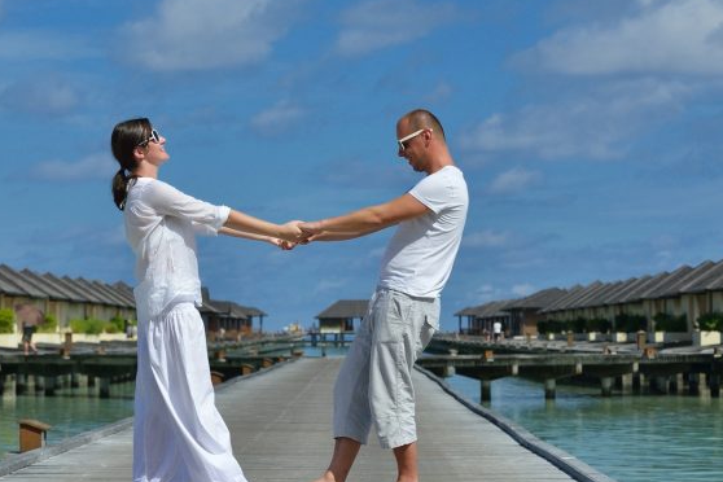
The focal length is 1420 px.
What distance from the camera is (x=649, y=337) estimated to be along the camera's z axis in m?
68.6

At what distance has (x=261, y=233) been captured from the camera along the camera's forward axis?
7139 mm

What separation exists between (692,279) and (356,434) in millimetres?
58233

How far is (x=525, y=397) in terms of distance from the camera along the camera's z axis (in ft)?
143

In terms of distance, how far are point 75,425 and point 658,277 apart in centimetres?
5062

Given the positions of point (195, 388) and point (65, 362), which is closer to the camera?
point (195, 388)

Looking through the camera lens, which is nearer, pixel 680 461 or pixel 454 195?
pixel 454 195

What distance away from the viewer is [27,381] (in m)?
45.4

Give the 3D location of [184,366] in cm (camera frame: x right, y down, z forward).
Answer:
(-88, 62, 700)

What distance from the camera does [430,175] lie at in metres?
7.08

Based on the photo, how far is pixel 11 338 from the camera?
56193mm

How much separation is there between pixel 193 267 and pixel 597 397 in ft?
121

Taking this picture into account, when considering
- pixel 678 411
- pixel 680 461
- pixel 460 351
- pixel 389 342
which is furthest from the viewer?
pixel 460 351

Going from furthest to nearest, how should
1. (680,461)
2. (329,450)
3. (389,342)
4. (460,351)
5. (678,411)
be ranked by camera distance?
(460,351)
(678,411)
(680,461)
(329,450)
(389,342)

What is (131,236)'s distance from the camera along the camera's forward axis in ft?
23.6

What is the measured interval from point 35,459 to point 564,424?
21963 millimetres

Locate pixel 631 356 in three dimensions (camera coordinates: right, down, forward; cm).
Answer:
(768, 330, 4104)

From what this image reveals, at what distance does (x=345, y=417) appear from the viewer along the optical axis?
712 cm

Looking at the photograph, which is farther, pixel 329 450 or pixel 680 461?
pixel 680 461

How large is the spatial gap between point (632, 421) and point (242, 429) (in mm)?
18284

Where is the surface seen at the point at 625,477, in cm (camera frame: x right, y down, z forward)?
(337, 303, 1844)

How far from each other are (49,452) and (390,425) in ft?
13.0

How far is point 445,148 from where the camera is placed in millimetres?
7157
